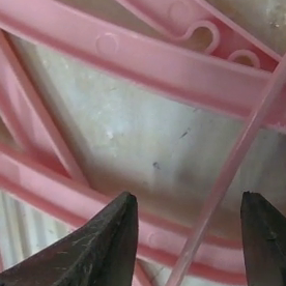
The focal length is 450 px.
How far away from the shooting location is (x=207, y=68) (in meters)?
0.134

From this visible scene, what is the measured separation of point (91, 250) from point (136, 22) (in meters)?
0.082

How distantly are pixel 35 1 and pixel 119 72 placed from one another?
37 millimetres

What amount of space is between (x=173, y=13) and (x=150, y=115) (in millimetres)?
38

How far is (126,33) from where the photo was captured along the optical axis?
0.141m

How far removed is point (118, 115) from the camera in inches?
6.48

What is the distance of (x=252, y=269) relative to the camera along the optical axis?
4.49 inches

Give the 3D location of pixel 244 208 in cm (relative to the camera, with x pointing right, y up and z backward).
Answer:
(3.0, -2.0, -13.2)

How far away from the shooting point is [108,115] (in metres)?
0.166

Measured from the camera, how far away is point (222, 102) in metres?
0.136

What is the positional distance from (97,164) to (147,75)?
4.7cm

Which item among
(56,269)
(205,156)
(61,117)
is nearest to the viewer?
(56,269)

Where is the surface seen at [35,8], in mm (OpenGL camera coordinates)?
(-35, 44, -152)

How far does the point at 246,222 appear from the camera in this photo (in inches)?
5.10

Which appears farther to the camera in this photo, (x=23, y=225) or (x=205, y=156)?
(x=23, y=225)

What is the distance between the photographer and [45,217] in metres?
0.195

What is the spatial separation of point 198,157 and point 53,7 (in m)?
0.069

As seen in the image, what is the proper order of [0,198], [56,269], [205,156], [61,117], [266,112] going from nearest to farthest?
[56,269], [266,112], [205,156], [61,117], [0,198]

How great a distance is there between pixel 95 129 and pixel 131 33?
0.044 meters

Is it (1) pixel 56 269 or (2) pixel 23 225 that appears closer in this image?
(1) pixel 56 269

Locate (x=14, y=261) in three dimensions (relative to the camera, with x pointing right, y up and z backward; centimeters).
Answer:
(-5.7, -5.3, -21.1)

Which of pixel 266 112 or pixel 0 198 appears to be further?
pixel 0 198

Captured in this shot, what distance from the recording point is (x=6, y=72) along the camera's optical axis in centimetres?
17.3
